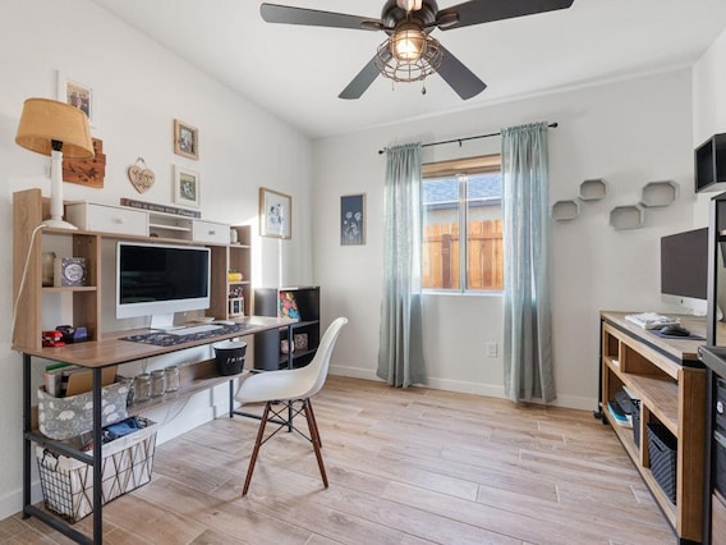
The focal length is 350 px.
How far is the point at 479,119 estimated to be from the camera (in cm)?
321

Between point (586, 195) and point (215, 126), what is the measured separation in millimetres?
3007

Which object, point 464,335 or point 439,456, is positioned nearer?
point 439,456

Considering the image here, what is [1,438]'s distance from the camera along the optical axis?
1.62 metres

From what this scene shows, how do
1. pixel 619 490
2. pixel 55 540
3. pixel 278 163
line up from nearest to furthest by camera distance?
pixel 55 540 → pixel 619 490 → pixel 278 163

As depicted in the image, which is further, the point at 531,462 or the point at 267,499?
the point at 531,462

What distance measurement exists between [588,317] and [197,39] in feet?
11.5

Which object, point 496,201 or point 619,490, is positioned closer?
point 619,490

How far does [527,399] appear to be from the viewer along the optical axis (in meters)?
2.93

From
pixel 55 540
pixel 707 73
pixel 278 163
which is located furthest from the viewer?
pixel 278 163

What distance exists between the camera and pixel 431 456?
2.18m

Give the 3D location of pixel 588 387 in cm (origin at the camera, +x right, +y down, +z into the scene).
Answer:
(183, 93, 287)

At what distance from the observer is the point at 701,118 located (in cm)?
249

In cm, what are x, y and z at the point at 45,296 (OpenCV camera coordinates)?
(-160, 12, 175)

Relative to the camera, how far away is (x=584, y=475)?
1.97 meters

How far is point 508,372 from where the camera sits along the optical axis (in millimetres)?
3021

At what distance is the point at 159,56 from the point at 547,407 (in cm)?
390

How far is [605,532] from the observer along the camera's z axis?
60.7 inches

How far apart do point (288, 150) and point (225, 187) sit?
1009 millimetres

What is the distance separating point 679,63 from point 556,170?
1019 mm

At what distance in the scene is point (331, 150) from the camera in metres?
3.89

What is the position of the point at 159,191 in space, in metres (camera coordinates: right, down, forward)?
(-1.36, -0.54, 2.32)

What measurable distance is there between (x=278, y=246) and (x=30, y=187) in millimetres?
1936
